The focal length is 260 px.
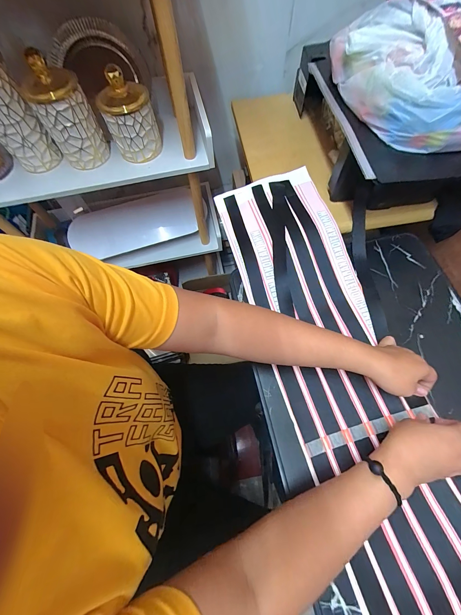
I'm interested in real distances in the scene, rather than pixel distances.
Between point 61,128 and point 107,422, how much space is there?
60.8cm

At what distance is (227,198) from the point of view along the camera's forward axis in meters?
0.559

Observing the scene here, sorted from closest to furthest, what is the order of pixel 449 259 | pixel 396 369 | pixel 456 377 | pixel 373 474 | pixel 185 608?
pixel 185 608 < pixel 373 474 < pixel 396 369 < pixel 456 377 < pixel 449 259

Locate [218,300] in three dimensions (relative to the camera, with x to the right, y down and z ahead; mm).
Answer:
(-17, -10, 359)

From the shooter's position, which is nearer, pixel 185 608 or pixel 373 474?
pixel 185 608

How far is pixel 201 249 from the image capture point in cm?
87.5

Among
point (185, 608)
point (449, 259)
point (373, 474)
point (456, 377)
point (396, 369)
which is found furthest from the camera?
point (449, 259)

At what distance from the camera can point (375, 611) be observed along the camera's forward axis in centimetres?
31.1

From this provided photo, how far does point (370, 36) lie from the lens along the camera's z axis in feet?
1.333

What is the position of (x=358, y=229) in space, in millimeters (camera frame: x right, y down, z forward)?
(255, -155, 517)

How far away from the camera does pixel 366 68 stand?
40.8 centimetres

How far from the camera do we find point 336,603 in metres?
0.315

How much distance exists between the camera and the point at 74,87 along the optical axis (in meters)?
0.522

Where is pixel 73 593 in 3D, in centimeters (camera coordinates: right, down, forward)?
(-10.6, 19.3, 17.7)

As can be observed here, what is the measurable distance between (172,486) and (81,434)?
0.750 feet

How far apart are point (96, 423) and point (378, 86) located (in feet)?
1.903

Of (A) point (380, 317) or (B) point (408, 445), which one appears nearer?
(B) point (408, 445)

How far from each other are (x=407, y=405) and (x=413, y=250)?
304mm

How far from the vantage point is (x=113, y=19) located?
0.613 meters

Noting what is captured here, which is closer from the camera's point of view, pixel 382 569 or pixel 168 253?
pixel 382 569

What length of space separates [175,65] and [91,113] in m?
0.224

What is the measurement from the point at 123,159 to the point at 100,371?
0.577 meters

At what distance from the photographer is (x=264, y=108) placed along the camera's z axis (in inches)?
26.25
